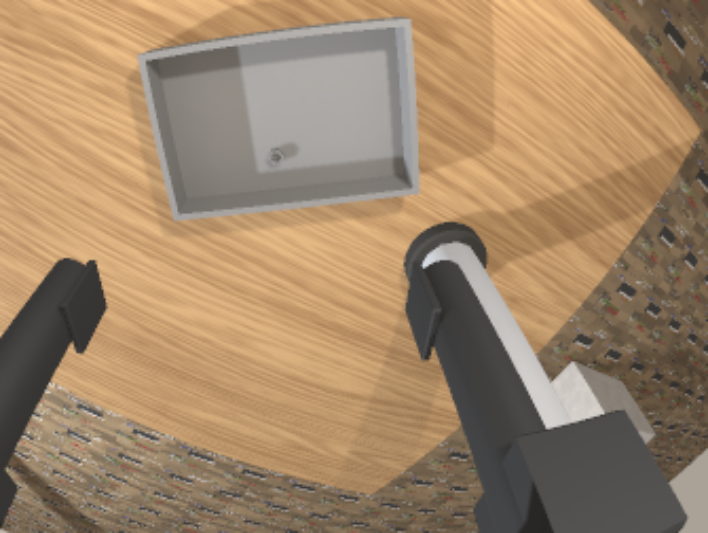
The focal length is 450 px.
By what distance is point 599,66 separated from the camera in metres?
0.40

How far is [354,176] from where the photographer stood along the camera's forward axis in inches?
16.78

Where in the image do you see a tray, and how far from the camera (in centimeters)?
[290, 108], 38.2 centimeters

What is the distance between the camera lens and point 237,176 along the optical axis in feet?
1.35

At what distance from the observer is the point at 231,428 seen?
623 mm

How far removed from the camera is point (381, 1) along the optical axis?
0.34 meters

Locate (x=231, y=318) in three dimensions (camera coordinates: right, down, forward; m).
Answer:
(-0.138, 0.062, 0.508)

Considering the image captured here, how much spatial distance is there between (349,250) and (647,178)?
1.248ft

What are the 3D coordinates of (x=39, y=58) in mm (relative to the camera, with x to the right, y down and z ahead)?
(-296, -188, 320)

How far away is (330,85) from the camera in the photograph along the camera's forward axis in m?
0.38

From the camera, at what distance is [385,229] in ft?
1.53

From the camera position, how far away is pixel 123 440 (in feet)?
6.15
